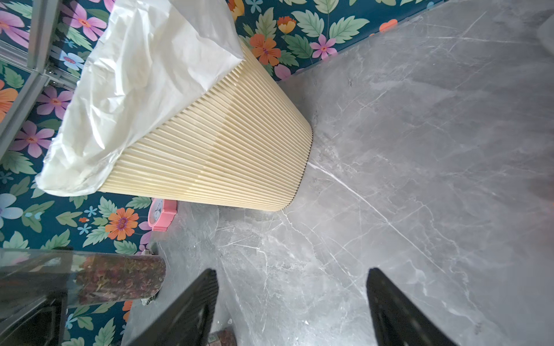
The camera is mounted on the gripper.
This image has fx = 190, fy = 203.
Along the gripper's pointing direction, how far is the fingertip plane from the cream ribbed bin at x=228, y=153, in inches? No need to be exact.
6 in
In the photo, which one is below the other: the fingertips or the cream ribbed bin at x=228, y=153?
the fingertips
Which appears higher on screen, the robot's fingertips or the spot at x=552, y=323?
the robot's fingertips
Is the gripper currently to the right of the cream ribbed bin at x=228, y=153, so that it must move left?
yes
